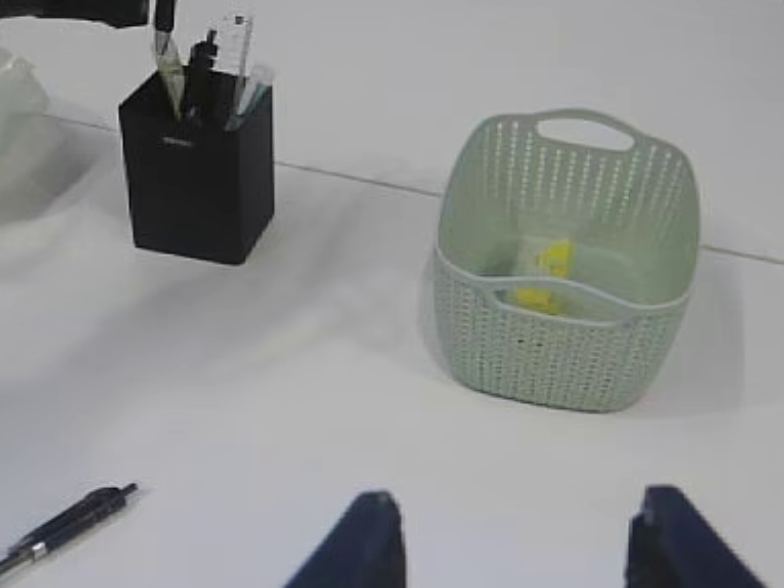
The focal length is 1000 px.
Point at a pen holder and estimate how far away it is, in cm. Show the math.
Position in the image: (197, 177)
Edge pixels: (125, 169), (273, 169)
Apparent span = 273 - 125 = 148 px
Actual span ≈ 9.4 cm
Depth = focal length · actual span / apparent span = 1000 · 9.4 / 148 = 63.5 cm
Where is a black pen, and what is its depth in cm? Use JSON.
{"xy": [105, 500], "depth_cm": 49.6}
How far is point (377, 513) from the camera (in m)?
0.109
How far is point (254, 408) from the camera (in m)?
0.571
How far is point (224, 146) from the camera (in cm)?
61.9
